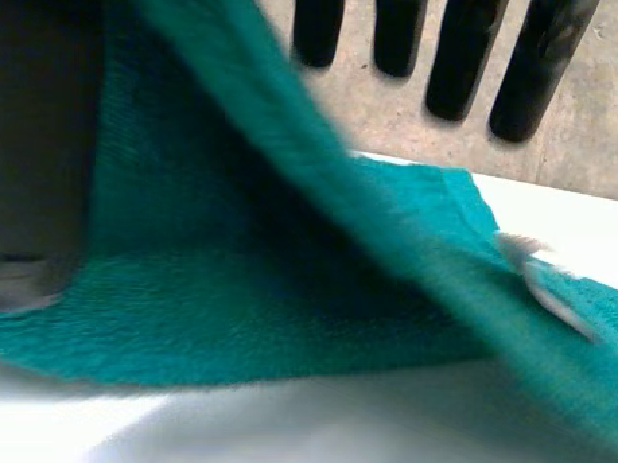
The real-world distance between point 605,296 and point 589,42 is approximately 335 mm.
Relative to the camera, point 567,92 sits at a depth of 506 mm.
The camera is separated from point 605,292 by 259 mm.
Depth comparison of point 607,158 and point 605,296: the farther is point 607,158.
